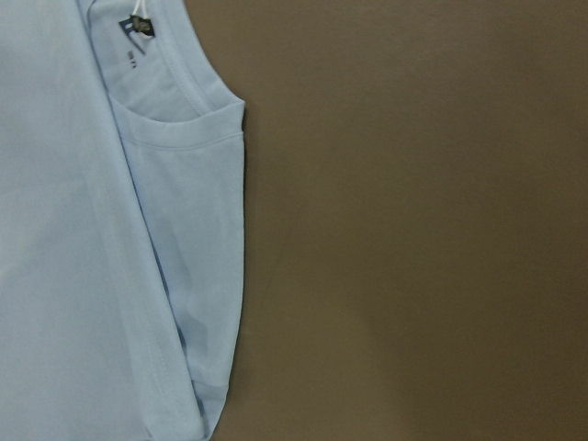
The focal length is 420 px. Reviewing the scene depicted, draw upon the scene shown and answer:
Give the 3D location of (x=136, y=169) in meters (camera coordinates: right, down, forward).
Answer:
(-0.104, -0.032, 0.278)

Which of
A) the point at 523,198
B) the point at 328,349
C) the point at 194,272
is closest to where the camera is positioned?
the point at 523,198

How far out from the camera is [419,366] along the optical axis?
0.215m

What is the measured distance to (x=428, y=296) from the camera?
21.7cm

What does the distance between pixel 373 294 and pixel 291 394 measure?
0.072 meters

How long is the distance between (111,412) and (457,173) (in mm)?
253

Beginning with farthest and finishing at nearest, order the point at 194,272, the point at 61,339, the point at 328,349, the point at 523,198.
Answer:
the point at 61,339
the point at 194,272
the point at 328,349
the point at 523,198

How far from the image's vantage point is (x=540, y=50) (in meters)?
0.211

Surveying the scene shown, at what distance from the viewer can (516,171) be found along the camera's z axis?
21.0 cm

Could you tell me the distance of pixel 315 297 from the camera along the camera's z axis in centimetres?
23.4

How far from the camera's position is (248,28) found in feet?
0.860

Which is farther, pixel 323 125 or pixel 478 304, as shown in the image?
pixel 323 125

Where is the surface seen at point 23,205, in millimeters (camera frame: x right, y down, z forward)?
(-197, -10, 307)

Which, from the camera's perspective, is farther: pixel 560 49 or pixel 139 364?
pixel 139 364

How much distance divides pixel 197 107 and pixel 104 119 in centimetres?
7.2

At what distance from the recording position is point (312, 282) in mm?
235

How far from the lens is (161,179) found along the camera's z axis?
271mm

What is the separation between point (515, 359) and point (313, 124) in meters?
0.159

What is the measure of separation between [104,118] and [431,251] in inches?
9.00

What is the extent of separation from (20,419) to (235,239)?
20.3cm

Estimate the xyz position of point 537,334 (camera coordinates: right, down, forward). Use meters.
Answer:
(0.115, 0.055, 0.201)

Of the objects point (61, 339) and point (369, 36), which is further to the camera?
point (61, 339)

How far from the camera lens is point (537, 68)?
211 millimetres
